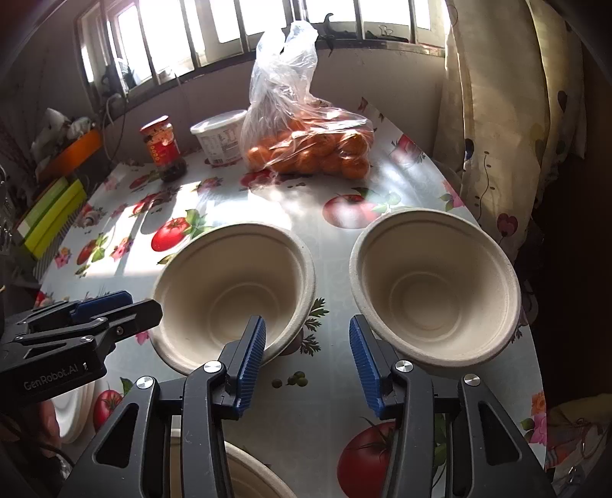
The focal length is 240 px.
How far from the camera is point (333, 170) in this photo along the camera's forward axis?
0.316 m

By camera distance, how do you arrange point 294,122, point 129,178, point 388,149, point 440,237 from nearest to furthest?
point 440,237, point 294,122, point 388,149, point 129,178

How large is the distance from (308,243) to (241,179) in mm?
199

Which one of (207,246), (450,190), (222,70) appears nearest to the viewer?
(207,246)

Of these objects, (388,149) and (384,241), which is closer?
(384,241)

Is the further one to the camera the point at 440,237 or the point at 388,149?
the point at 388,149

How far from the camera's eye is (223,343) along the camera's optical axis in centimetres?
17.5

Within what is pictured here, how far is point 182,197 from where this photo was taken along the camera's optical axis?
359mm

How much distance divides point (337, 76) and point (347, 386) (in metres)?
0.606

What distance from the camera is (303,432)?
12.9cm

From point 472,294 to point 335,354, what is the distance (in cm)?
12.4

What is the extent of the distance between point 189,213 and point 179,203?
0.052 m

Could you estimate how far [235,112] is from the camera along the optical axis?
40.3 cm

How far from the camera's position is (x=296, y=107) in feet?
1.002

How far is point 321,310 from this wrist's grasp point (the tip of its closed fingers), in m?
0.063

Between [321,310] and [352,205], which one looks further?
[352,205]

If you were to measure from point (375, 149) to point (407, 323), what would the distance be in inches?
12.37

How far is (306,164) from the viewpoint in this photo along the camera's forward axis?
1.050 ft

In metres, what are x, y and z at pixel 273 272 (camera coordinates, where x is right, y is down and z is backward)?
(-0.027, 0.011, -0.194)

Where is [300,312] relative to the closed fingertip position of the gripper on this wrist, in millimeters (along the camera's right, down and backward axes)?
(-4, -6, -3)

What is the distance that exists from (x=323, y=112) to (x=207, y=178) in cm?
23.6

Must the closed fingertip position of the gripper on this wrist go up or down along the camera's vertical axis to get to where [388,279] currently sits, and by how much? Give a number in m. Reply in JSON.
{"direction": "up", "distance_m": 0.020}

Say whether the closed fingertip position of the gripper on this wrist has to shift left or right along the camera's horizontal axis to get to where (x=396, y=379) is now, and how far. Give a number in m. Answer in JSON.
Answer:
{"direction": "right", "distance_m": 0.032}

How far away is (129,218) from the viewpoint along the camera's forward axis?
0.354m

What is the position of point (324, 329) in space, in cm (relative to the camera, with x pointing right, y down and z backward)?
(1.5, 5.5, -17.9)

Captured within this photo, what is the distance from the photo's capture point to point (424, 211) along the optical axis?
0.579 ft

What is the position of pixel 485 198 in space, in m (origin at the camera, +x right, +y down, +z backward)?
(0.317, -0.108, -0.314)
